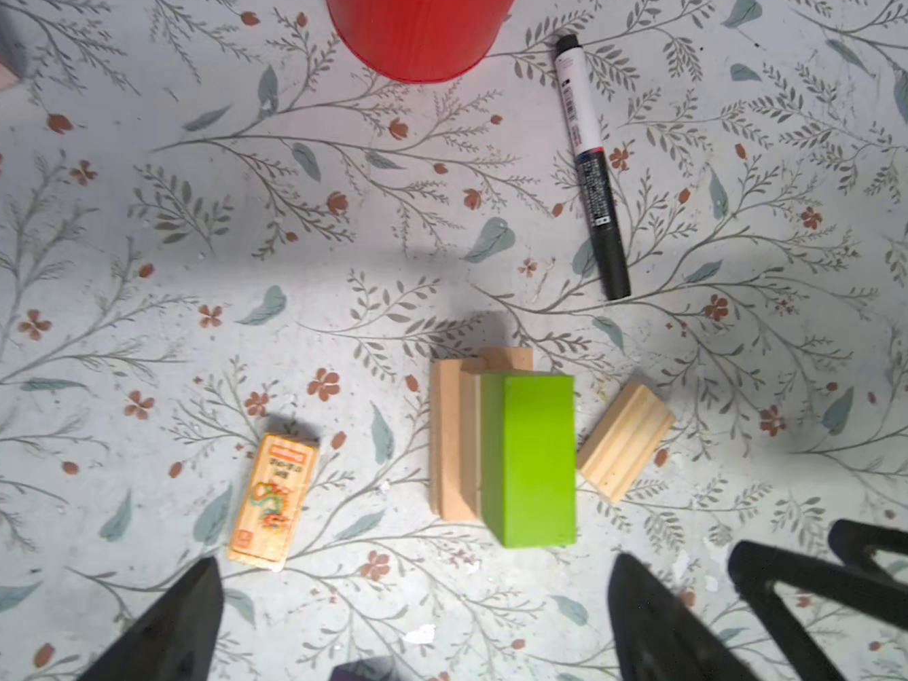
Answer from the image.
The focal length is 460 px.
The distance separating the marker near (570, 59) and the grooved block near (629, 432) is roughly 20 centimeters.
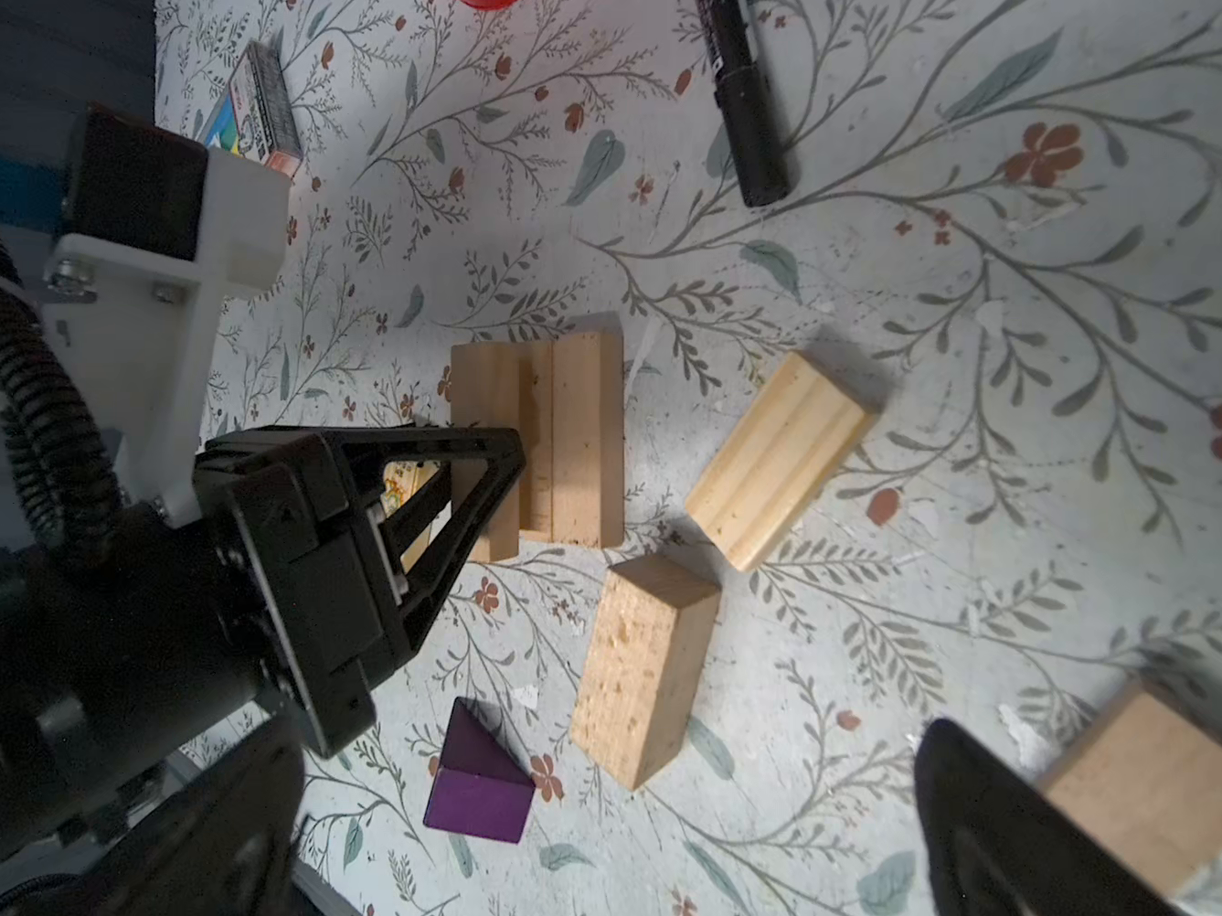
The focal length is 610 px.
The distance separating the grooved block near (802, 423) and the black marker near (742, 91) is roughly 10 centimeters.
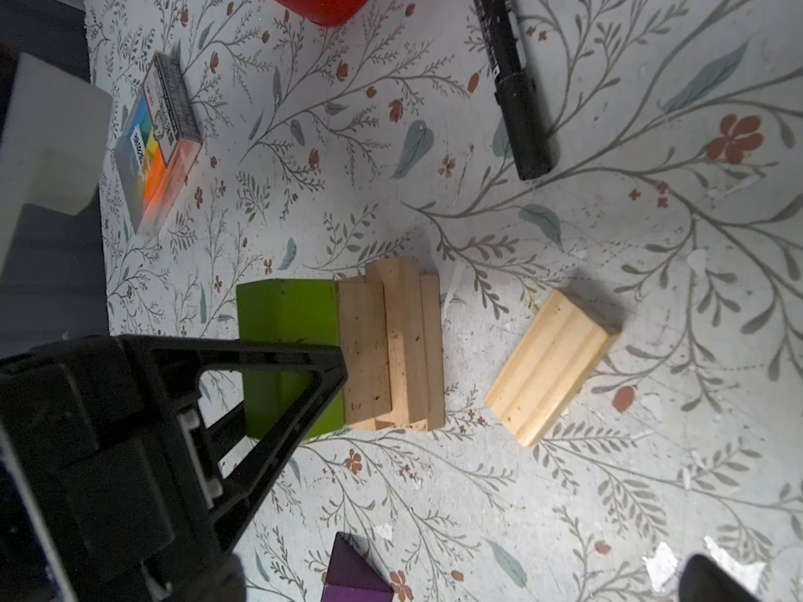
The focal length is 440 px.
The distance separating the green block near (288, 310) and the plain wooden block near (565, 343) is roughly 11 centimeters.
